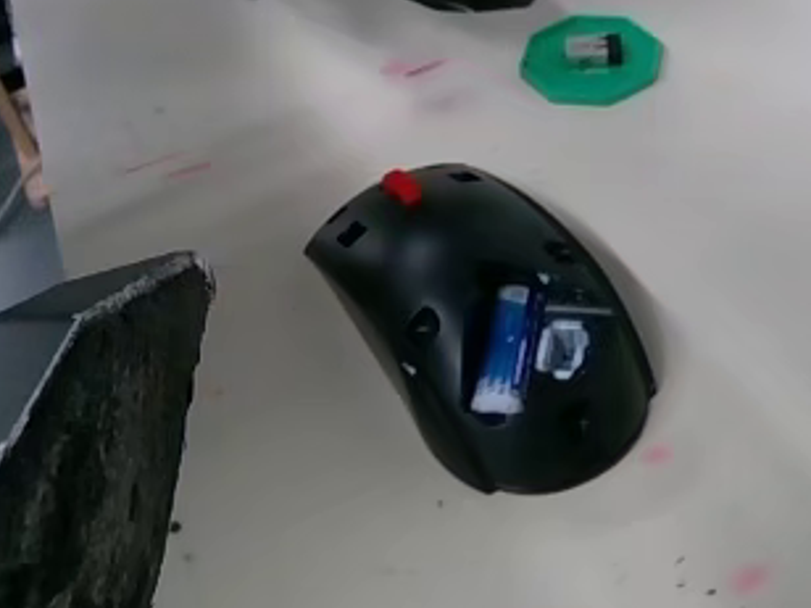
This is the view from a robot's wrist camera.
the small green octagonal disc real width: 2in
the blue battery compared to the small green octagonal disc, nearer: the blue battery
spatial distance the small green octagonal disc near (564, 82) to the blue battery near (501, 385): 5in
